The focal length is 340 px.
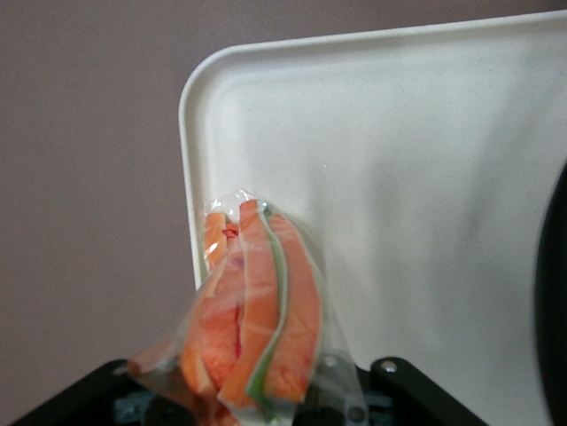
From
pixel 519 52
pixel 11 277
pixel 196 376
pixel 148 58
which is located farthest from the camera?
pixel 11 277

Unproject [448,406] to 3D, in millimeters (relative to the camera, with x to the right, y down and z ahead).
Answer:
(42, 50, 88)

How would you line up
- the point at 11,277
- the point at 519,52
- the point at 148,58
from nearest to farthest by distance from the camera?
the point at 519,52, the point at 148,58, the point at 11,277

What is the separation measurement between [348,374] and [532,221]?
134 millimetres

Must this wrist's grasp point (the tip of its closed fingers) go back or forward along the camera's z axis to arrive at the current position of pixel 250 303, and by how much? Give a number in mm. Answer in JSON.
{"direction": "back", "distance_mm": 56}

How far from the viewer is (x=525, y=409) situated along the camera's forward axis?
0.602 ft

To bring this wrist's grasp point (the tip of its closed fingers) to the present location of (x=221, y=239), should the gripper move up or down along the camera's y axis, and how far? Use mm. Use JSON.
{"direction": "up", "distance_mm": 40}

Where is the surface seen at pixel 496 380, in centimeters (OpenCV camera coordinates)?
(11.3, 9.0, 18.3)

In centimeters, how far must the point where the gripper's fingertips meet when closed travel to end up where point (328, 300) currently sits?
4.4

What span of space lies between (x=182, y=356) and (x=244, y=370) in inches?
0.97

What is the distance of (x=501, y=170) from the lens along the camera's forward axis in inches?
6.73

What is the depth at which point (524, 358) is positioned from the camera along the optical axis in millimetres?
181

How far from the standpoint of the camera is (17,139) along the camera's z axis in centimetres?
19.8

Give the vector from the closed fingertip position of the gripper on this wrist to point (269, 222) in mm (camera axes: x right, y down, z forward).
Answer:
(1, -49, 5)

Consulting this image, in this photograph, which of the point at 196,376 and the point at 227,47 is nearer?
the point at 196,376

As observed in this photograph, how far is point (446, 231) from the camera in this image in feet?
0.58

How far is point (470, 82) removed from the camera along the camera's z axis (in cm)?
16.8

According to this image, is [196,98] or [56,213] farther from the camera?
[56,213]

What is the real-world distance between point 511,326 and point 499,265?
0.03m

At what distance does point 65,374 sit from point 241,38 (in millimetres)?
227

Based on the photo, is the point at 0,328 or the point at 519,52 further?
the point at 0,328

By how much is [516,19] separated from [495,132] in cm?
5.2

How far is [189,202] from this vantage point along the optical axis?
7.08 inches

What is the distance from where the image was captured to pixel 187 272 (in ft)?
0.64

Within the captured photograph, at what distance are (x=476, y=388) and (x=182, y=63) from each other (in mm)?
238

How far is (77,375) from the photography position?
0.694 feet

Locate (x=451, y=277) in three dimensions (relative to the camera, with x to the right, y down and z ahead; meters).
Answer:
(0.087, 0.034, 0.180)
